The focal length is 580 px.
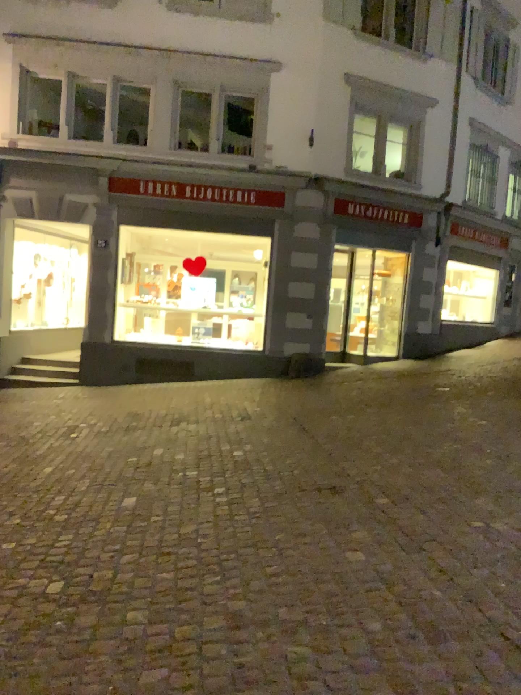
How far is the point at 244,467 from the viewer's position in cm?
466

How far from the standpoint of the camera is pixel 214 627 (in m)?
2.34

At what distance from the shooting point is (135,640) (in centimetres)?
228

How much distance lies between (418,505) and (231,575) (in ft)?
4.67

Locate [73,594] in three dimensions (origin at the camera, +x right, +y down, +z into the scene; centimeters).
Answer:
(-86, 118, 268)

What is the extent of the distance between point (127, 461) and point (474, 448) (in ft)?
9.68

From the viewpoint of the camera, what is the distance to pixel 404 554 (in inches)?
116

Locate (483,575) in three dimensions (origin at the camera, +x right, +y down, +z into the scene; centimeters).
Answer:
(103, 109, 267)

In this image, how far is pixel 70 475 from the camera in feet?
14.8

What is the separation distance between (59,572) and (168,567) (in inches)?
21.5

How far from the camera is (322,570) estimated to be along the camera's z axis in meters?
2.81

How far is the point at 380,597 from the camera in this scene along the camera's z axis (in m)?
2.52

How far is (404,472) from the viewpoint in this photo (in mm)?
4367

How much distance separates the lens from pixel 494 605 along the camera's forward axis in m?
2.41

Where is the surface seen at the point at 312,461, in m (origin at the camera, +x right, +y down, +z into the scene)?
(0.43, 1.00, 4.77)
